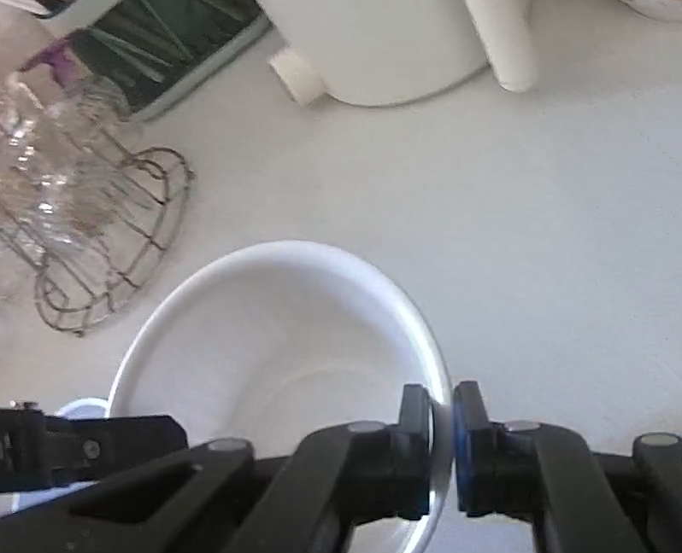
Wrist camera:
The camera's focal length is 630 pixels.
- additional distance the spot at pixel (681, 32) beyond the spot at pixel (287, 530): 246mm.
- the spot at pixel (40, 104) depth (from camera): 438mm.
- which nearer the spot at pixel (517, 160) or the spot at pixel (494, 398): The spot at pixel (494, 398).
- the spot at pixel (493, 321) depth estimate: 285mm.
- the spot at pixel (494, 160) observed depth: 333mm.
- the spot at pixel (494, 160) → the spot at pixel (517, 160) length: 13mm.
